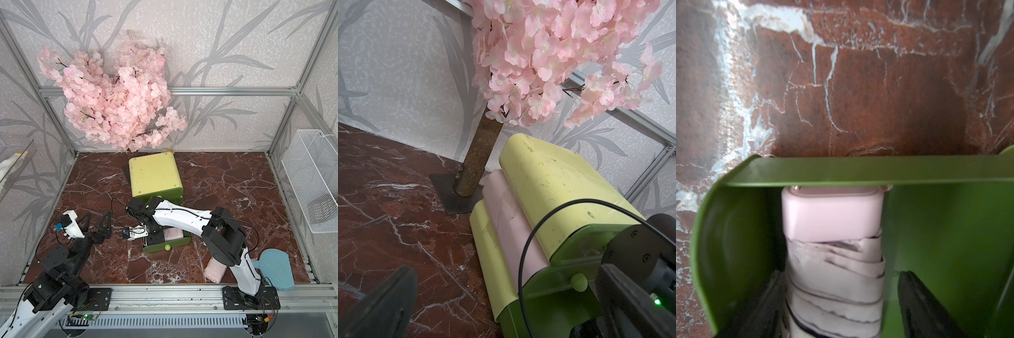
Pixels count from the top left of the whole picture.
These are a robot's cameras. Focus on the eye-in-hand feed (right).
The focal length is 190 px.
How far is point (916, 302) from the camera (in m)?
0.075
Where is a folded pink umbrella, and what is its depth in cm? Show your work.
Location: (834, 263)
Opposite edges: (785, 262), (885, 262)
Span in pixels = 885 - 785 = 100 px
Physical span ≈ 5.3 cm
Distance = focal length · physical span / span in pixels = 190 · 5.3 / 100 = 10.1 cm
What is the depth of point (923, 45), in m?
0.105
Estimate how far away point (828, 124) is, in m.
0.115
